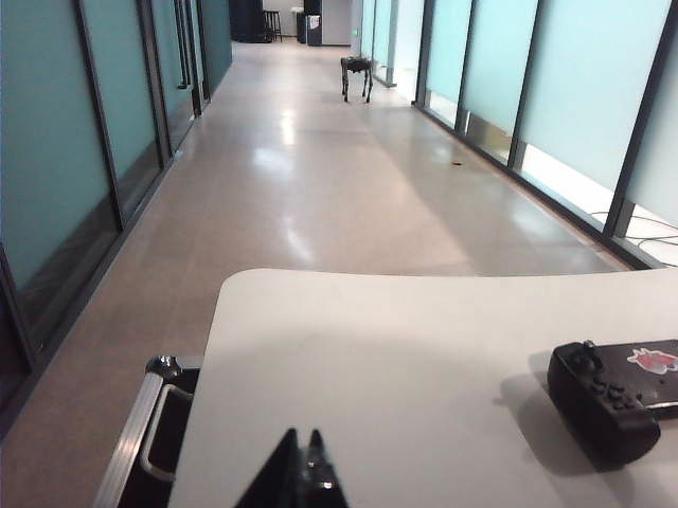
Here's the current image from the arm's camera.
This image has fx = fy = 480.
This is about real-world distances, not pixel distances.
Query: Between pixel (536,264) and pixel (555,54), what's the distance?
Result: Around 133.9 cm, point to point.
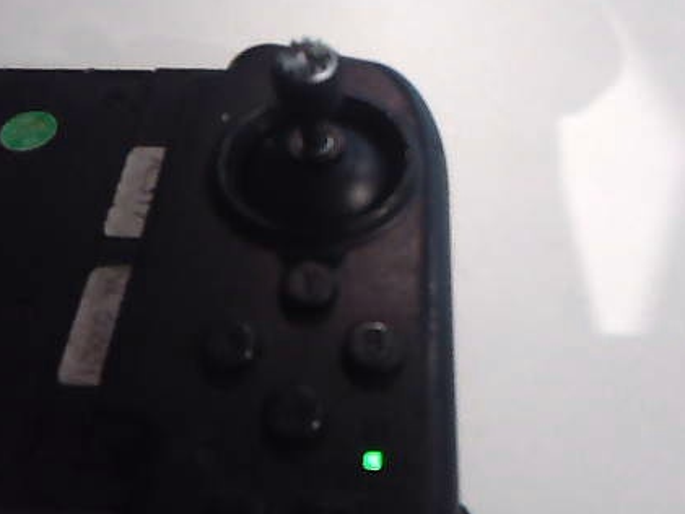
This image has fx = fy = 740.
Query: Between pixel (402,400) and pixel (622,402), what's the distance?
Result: Around 6.0 cm, point to point.
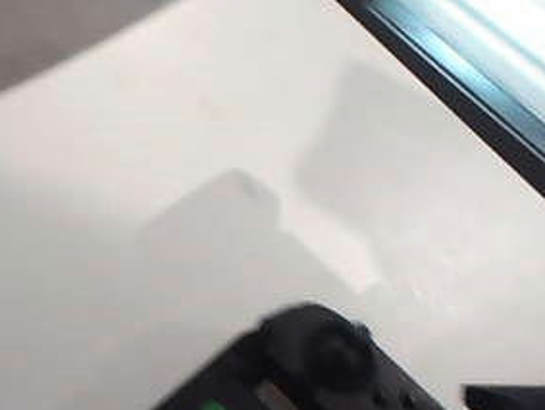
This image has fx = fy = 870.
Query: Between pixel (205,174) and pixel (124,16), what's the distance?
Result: Around 113.7 cm, point to point.
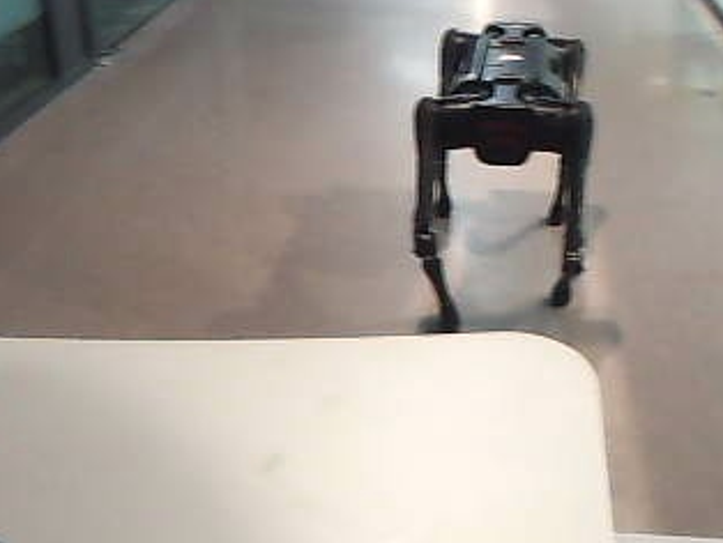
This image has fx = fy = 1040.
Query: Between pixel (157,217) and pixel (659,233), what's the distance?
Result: Around 115.2 cm, point to point.
